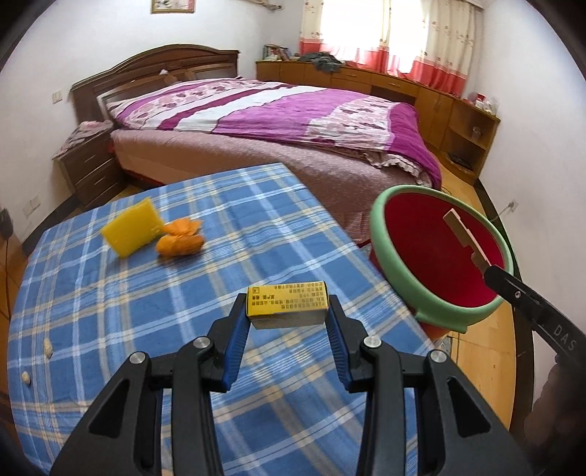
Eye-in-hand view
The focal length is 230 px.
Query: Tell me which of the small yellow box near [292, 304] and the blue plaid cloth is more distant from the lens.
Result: The blue plaid cloth
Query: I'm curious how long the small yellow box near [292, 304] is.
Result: 40 mm
